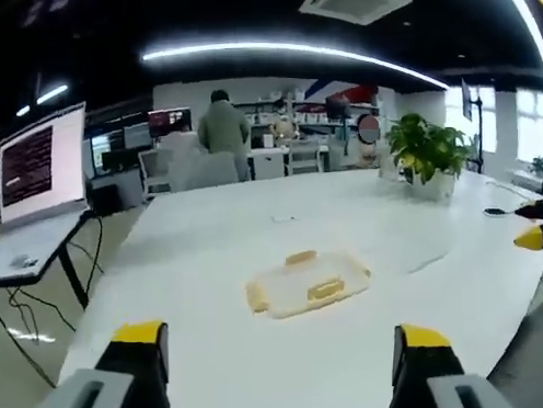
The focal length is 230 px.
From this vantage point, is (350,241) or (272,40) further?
(272,40)

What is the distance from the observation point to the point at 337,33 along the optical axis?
3236 millimetres

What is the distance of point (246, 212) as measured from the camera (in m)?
0.740

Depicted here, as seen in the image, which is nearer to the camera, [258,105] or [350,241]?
[350,241]

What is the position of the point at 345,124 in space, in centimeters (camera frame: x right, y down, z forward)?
(152.4, -168.4, 447.9)

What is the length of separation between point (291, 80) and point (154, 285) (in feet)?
21.084

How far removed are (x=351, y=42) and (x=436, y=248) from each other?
4.692 metres

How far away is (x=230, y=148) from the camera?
2500 millimetres

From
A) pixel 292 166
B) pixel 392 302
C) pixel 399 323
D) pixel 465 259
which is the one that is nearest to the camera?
pixel 399 323

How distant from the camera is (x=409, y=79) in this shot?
5.160m

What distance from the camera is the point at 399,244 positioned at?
456mm

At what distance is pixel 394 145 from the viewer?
0.812m

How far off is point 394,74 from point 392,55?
161.7cm

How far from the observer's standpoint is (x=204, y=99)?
5.197 metres

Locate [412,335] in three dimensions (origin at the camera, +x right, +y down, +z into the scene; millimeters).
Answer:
(63, 58, 77)

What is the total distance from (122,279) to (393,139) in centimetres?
99.8

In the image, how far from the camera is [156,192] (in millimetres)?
2334

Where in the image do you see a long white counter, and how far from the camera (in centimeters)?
[264,365], 21.8 centimeters

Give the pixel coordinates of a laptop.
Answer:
[39,183]
